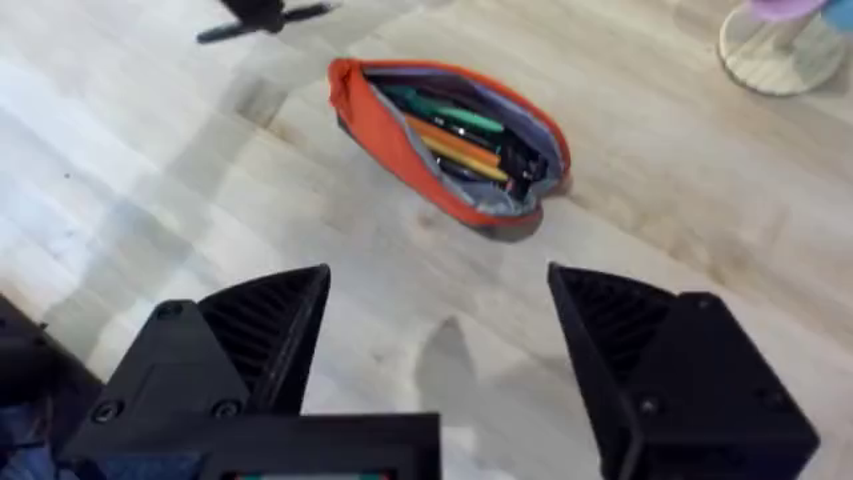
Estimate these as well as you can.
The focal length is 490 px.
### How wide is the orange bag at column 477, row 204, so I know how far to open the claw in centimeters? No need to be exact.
11 cm.

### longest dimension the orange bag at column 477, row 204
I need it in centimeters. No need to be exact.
19 cm.

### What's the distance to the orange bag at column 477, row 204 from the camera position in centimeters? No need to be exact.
39 cm.

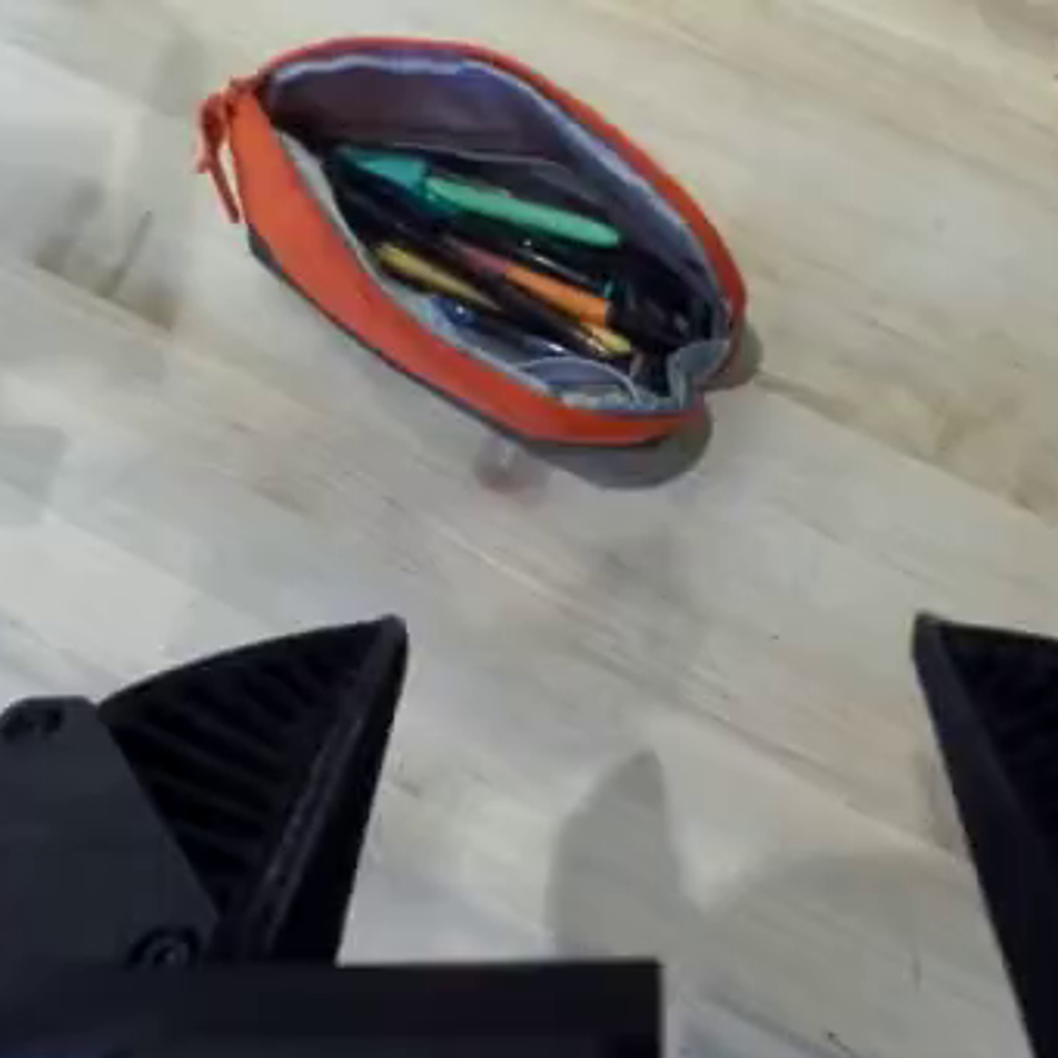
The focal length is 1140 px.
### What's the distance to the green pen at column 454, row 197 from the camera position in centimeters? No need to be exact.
47 cm.

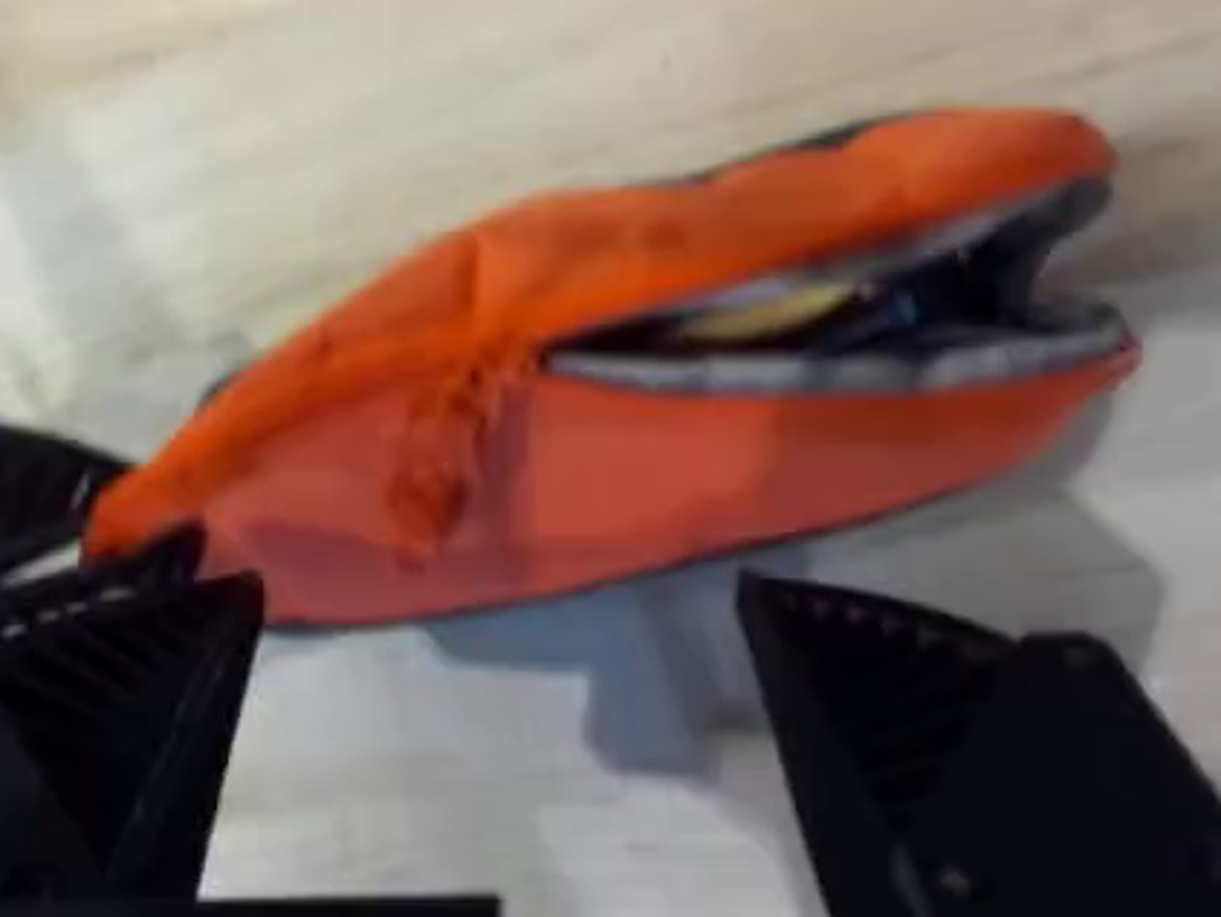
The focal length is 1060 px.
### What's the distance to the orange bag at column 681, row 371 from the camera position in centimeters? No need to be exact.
19 cm.

